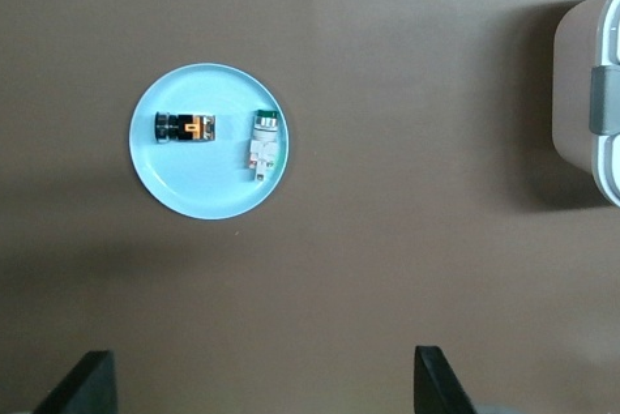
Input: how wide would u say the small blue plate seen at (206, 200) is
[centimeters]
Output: Something like 18.7 centimeters.
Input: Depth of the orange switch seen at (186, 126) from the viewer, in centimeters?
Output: About 57.0 centimeters from the camera.
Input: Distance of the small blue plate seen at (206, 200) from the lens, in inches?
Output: About 24.4 inches from the camera.
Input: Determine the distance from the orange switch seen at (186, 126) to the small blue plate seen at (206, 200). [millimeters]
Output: I'd say 102 millimeters.
